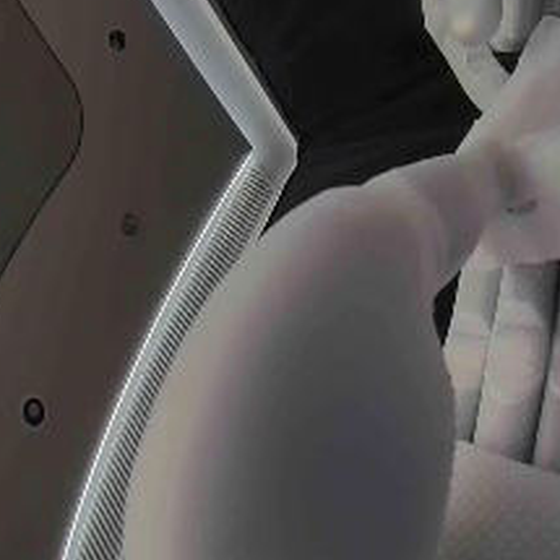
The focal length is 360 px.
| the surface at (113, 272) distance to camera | 1.19 metres |
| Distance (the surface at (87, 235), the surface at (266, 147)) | 0.79 metres |
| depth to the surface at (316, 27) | 1.16 metres |
